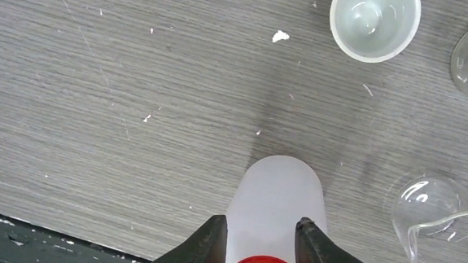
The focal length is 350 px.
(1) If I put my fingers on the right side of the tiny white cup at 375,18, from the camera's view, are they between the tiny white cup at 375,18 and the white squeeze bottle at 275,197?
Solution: no
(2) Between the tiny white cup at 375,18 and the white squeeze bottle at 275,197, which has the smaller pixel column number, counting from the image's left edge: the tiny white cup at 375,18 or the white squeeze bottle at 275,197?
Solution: the white squeeze bottle
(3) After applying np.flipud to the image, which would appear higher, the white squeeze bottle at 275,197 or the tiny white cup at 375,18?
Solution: the white squeeze bottle
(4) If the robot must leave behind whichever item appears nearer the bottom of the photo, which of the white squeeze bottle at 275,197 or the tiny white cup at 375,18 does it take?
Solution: the tiny white cup
